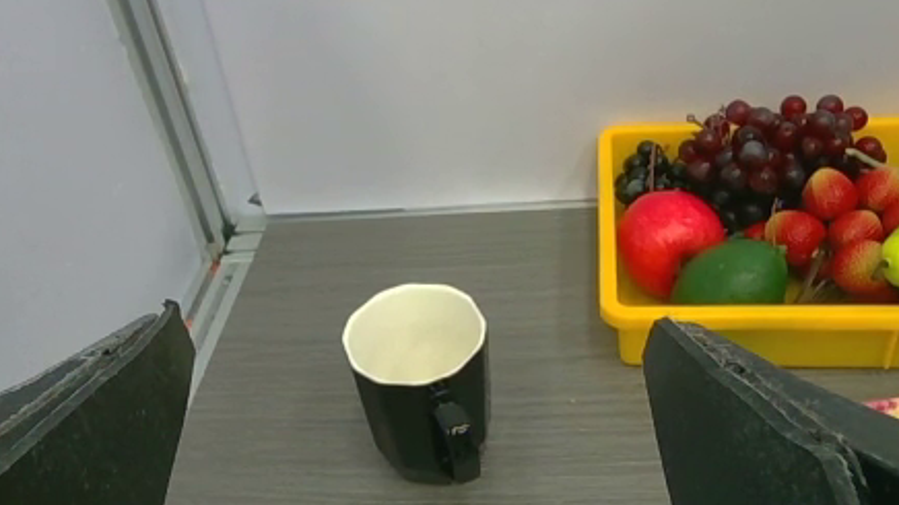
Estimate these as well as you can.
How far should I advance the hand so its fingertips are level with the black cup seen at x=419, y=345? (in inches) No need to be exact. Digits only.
8
